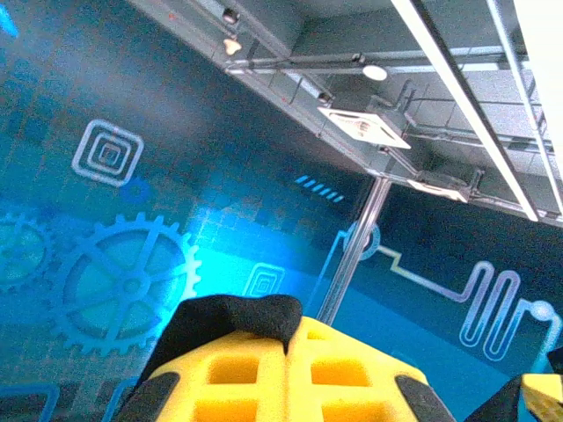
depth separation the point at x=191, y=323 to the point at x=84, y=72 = 41.3 centimeters
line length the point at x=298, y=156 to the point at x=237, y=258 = 27.9 centimeters
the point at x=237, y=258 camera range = 78.7 centimeters
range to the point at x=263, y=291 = 87.4 centimeters
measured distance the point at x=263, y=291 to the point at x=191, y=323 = 81.1 centimeters
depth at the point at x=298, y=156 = 81.5 centimeters
